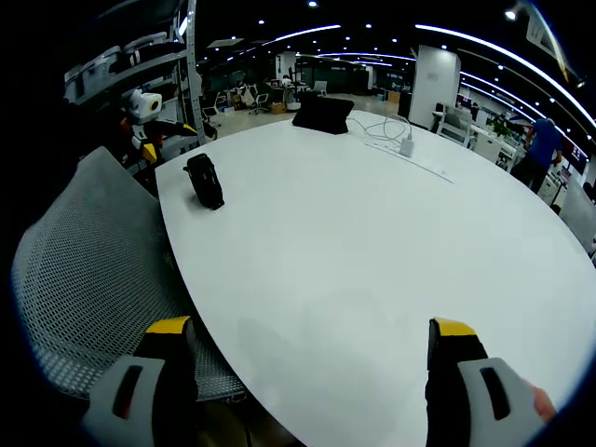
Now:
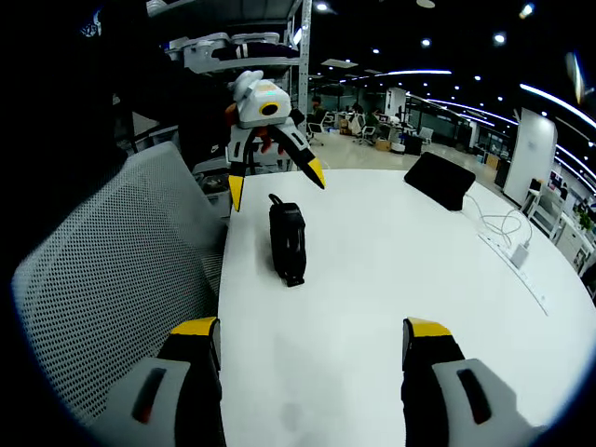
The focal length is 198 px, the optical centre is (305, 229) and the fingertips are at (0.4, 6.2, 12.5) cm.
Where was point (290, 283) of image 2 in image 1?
[215, 207]
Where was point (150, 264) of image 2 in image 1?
[114, 242]
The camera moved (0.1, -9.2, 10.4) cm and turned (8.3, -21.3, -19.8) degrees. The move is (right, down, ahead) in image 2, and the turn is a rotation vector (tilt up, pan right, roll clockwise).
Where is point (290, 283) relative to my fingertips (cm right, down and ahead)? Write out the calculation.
Same point in image 1: (215, 207)
Lens distortion: too large to triangulate
Estimated depth ≈ 25.8 cm
Right of the camera ≈ -2.0 cm
Down from the camera ≈ 7.2 cm
From the fingertips = (right, down, depth) - fingertips = (-2.0, 7.2, 25.8) - (0.4, 6.2, 12.5) = (-2.4, 1.0, 13.3) cm
Is that point where the fingertips would close? no
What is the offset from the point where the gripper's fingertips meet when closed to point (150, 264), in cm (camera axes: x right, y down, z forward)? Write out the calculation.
Same point in image 1: (114, 242)
Lens distortion: too large to triangulate
Estimated depth ≈ 17.1 cm
Right of the camera ≈ -17.5 cm
Down from the camera ≈ 3.9 cm
From the fingertips = (right, down, depth) - fingertips = (-17.5, 3.9, 17.1) - (0.4, 6.2, 12.5) = (-17.9, -2.3, 4.6) cm
Is that point where the fingertips would close? no
